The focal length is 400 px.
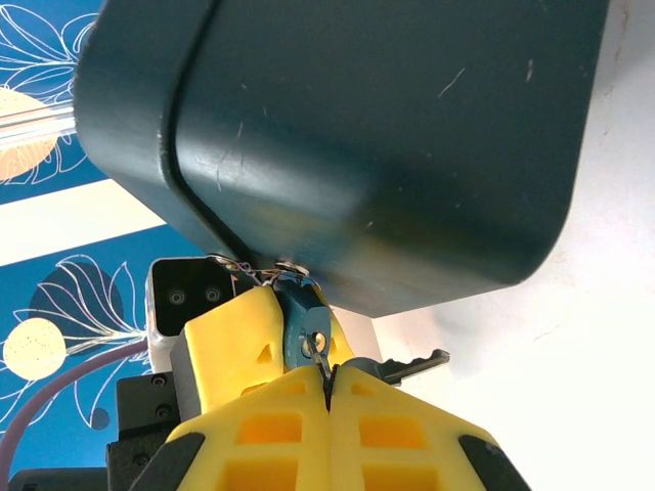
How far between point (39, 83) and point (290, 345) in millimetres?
743

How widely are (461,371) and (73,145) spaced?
2.484 feet

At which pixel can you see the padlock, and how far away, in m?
[298,325], 0.115 m

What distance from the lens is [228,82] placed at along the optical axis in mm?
64

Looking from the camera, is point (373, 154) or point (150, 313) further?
point (150, 313)

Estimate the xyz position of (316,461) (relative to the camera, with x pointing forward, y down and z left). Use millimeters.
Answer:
(58, 31, 1)

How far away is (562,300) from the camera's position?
160 millimetres

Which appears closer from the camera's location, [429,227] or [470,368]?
[429,227]

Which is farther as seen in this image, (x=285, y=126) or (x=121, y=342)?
(x=121, y=342)

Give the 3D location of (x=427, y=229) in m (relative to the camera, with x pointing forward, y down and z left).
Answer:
(0.065, -0.003, -0.016)

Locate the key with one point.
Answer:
(415,364)

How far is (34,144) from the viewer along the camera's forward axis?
0.72 meters

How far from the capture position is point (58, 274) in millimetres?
697

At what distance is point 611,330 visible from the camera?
0.454 ft

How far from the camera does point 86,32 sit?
1.841ft

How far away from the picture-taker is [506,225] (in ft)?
0.20

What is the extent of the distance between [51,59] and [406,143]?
728mm

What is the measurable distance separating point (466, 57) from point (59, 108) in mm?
832

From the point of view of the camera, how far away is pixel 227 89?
64 mm
